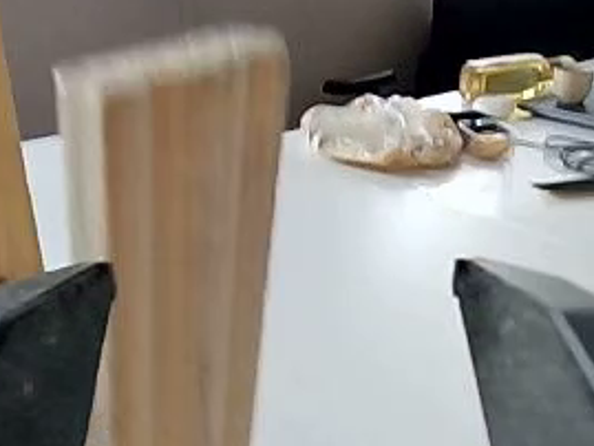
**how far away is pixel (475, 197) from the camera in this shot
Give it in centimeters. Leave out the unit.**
65

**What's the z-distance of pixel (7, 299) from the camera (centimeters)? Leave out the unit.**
8

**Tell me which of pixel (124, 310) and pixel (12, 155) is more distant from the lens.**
pixel (12, 155)

